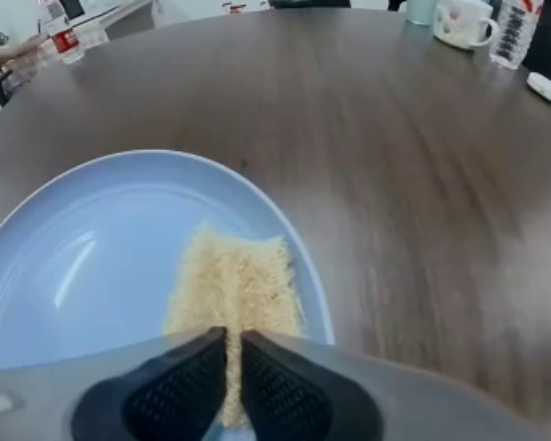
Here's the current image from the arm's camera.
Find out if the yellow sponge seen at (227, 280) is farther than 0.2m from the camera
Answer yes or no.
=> no
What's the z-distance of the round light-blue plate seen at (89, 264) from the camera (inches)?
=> 5.5in
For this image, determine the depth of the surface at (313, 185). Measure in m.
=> 0.183m
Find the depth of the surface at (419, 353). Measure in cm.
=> 12.0cm
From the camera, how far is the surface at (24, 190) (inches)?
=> 7.5in
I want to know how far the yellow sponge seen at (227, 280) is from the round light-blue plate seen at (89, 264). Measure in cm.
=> 10.5cm
